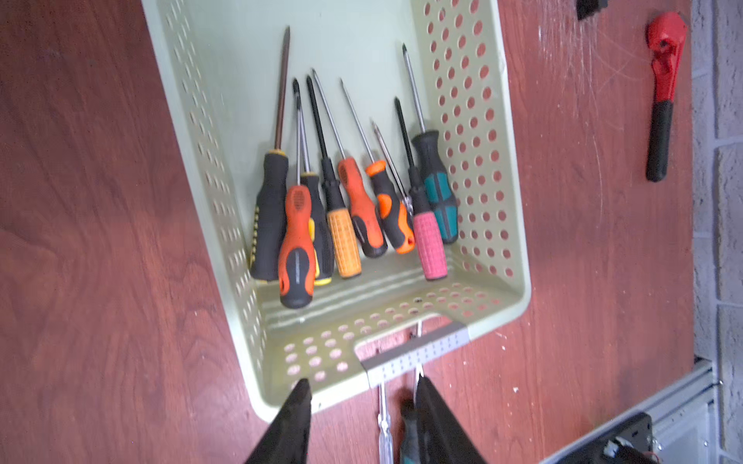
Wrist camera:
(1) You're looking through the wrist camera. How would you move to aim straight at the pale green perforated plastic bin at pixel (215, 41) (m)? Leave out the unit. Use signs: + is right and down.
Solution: -0.111, -0.124
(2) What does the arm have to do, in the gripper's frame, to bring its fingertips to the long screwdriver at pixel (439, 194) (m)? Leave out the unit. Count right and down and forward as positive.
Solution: 0.070, -0.015, 0.168
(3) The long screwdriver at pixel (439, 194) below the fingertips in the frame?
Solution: No.
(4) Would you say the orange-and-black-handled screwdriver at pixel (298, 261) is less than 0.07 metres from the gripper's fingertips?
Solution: No.
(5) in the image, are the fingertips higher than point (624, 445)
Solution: Yes.
